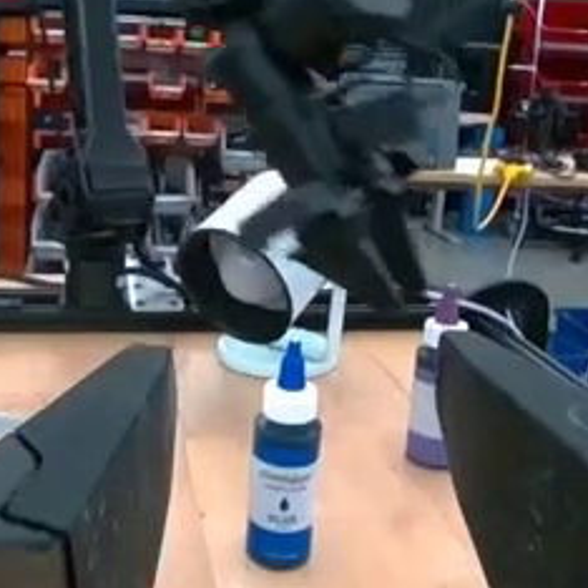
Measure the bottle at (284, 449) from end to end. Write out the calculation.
Actual size ≈ 11.3 cm
Edges: (276, 569), (293, 343)
Apparent size = √((293 − 276)² + (569 − 343)²) = 227 px
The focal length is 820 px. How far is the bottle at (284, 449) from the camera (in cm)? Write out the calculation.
Distance = focal length × actual size / apparent size = 820 × 11.3 / 227 = 40.8 cm
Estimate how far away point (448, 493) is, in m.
0.474
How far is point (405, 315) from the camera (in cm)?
74.8
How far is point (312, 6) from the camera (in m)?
0.475
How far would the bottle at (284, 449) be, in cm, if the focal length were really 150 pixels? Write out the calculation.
Distance = focal length × actual size / apparent size = 150 × 11.3 / 227 = 7.5 cm
